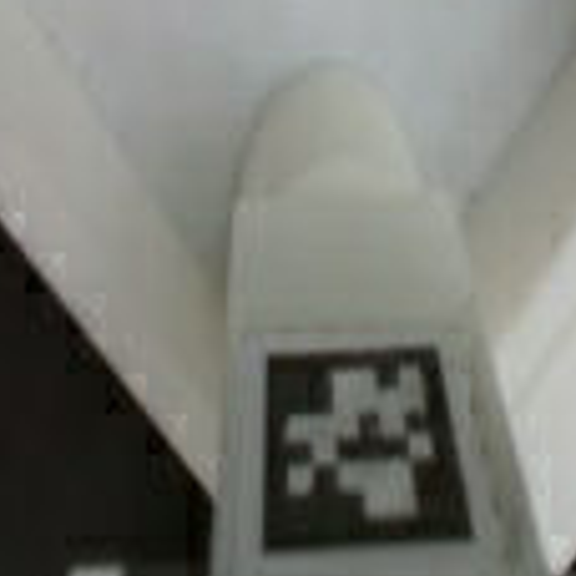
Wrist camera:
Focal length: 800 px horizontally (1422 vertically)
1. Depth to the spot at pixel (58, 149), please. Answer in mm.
120
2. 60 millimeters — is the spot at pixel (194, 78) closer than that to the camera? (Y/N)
N
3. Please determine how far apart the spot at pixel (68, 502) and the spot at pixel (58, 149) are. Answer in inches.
2
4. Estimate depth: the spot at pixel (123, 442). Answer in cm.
16
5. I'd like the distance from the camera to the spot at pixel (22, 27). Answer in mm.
128
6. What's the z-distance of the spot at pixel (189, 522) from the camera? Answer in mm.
164
